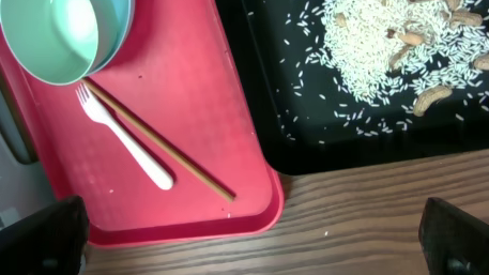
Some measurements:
Along the approach vector, what's the offset from the TCP to the chopstick near [108, 101]?
About 27.0 cm.
vertical distance from gripper axis to the black tray near [255, 6] (gripper frame)?
Up by 0.6 cm.
What side-to-side motion aligns the claw with the chopstick near [108, 101]?
Left by 16.3 cm.
